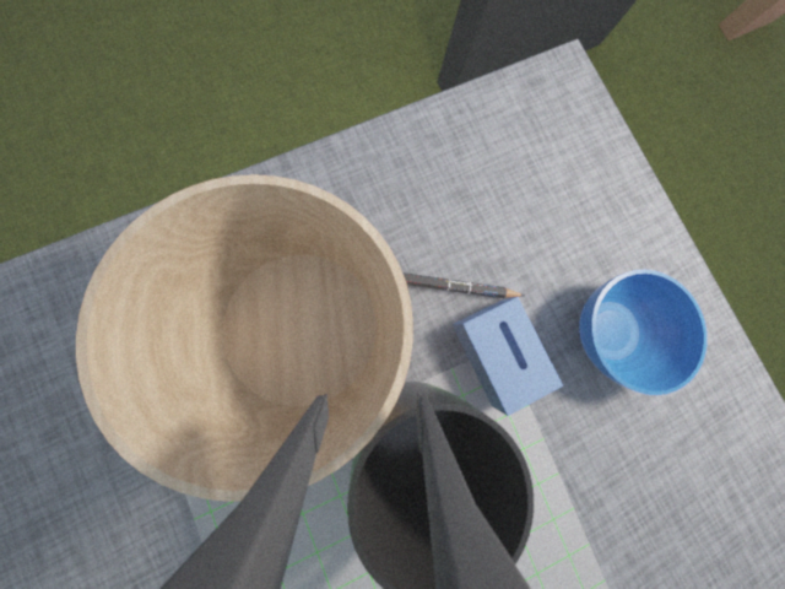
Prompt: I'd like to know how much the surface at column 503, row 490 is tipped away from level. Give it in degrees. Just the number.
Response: 89

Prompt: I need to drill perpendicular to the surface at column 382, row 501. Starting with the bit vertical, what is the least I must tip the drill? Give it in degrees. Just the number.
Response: 86

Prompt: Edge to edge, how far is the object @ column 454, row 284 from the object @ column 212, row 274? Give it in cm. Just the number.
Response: 1.4

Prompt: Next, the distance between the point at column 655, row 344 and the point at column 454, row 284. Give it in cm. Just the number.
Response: 19.4

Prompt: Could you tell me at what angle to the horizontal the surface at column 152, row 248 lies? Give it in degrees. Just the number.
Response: 90

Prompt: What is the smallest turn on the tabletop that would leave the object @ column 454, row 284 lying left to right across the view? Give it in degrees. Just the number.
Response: 7

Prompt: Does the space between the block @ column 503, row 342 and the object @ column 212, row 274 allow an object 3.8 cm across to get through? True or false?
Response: True

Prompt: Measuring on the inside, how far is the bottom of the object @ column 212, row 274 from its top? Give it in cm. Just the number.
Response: 11.0

